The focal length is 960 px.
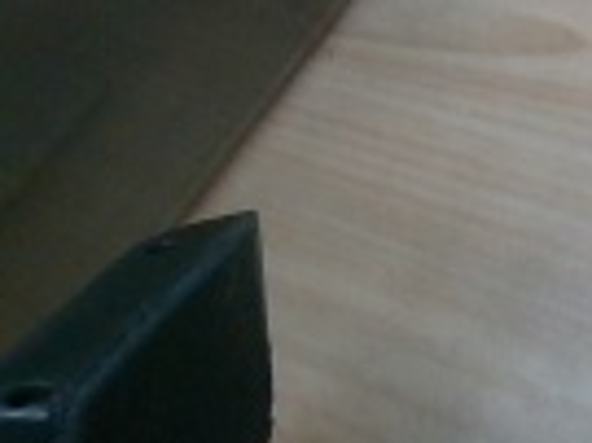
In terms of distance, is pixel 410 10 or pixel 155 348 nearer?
pixel 155 348

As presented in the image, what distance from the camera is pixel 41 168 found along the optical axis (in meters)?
0.154

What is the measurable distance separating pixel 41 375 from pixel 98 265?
0.101 meters

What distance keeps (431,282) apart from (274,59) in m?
0.057

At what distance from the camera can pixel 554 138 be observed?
0.565 ft

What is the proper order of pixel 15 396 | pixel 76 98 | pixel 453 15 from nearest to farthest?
1. pixel 15 396
2. pixel 76 98
3. pixel 453 15

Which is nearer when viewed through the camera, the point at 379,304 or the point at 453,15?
the point at 379,304

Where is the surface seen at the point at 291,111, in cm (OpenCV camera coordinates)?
(0.0, -2.1, 19.2)

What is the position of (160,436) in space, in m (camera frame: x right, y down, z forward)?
(-0.010, 0.016, 0.076)

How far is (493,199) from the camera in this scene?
0.168 metres

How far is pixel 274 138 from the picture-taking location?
189mm

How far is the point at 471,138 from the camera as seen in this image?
0.177 meters

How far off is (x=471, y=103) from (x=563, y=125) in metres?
0.019

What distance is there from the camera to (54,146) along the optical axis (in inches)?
6.07

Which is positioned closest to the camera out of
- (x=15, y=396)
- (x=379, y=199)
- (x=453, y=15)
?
(x=15, y=396)

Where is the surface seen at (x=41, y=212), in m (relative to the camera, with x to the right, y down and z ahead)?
(-0.037, -0.001, 0.158)

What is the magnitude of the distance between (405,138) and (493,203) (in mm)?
23

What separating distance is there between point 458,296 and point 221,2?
6.4 centimetres

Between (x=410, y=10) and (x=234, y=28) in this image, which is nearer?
(x=234, y=28)

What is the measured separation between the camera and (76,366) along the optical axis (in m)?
0.071

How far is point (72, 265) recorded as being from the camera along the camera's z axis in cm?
16.4

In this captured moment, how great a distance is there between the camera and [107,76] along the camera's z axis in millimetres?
156
